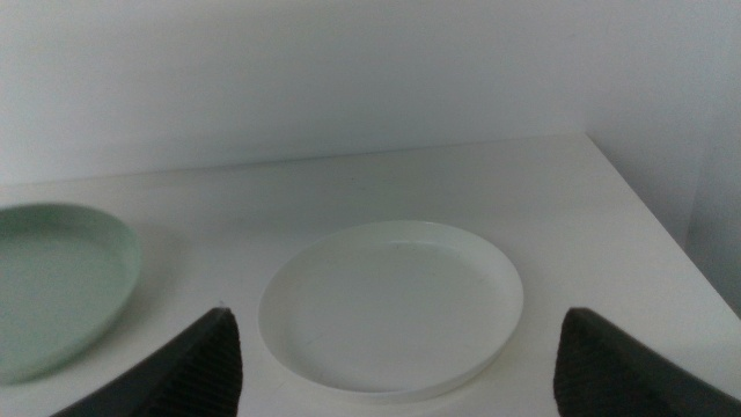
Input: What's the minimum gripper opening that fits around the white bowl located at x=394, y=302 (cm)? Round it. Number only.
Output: 18
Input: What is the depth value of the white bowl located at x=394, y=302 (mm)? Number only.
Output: 379
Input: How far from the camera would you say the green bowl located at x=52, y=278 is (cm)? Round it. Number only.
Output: 46
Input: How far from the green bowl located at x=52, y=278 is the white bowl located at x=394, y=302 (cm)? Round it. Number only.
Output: 31
